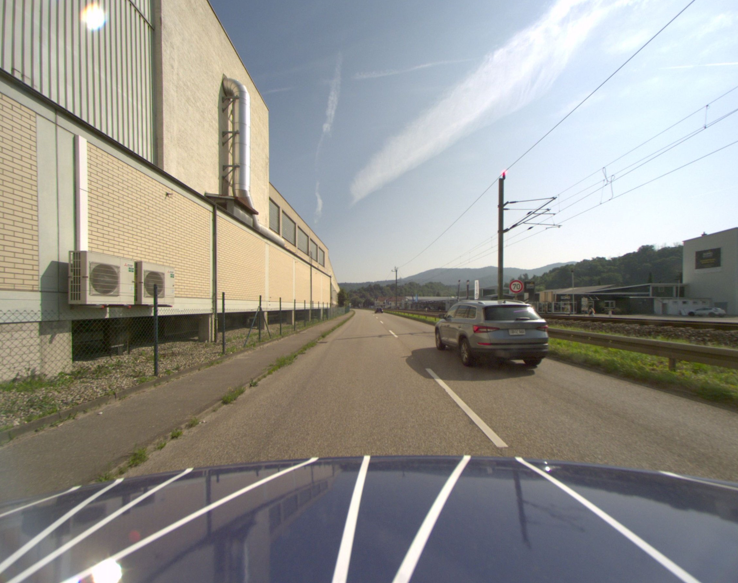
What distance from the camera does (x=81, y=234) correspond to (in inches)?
225

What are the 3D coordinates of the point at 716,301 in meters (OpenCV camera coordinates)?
(61.02, 1.80, 52.38)

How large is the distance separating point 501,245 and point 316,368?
1594 cm

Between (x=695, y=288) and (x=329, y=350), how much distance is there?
76644 mm

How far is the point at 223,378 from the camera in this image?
6.75 metres

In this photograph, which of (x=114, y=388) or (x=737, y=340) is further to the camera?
(x=737, y=340)

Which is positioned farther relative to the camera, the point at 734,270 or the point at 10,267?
the point at 734,270

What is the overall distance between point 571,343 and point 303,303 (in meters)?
19.6

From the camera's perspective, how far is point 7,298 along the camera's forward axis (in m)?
4.57

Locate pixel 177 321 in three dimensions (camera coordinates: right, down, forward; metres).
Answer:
(-6.64, 1.04, 10.16)

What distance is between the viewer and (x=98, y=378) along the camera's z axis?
18.0ft

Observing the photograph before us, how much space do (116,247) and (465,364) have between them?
8339 millimetres

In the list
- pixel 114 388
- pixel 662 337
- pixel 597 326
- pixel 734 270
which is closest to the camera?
pixel 114 388

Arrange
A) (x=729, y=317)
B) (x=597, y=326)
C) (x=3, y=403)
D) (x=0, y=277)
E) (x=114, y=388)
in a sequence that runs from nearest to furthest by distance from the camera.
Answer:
(x=3, y=403)
(x=0, y=277)
(x=114, y=388)
(x=597, y=326)
(x=729, y=317)

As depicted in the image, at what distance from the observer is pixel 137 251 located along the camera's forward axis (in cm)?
711

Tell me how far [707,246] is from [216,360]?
264 feet

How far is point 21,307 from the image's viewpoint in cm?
476

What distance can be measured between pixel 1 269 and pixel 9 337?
1.06 metres

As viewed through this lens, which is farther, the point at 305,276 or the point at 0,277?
the point at 305,276

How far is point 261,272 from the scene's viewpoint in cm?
1453

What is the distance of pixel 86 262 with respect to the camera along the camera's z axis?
5347 millimetres

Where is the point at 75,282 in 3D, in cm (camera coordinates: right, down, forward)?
(-517, -14, 521)

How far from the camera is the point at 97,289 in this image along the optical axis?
546cm
